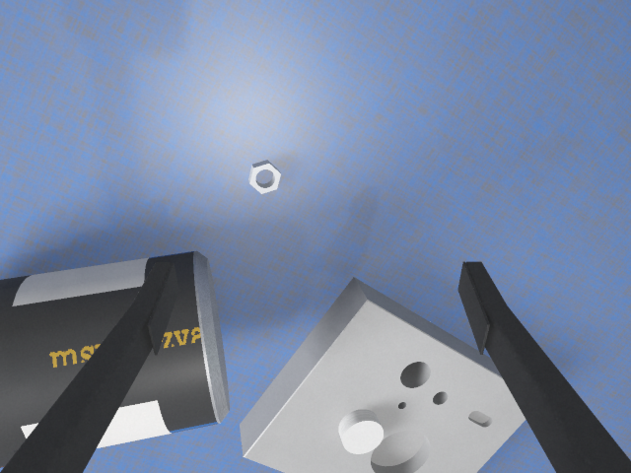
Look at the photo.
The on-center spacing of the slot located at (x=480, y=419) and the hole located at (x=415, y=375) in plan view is 6 centimetres.
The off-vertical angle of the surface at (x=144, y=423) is 73 degrees.
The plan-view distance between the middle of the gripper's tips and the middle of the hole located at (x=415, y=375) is 12 centimetres.
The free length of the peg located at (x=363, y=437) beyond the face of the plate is 1 centimetre.
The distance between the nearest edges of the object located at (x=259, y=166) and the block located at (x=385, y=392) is 7 centimetres.
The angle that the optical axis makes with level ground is 64 degrees.
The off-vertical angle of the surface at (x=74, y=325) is 38 degrees.
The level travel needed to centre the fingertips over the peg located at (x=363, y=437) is 13 centimetres.
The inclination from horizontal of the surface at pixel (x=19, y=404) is 15 degrees.
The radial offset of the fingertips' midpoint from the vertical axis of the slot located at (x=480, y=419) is 17 centimetres.
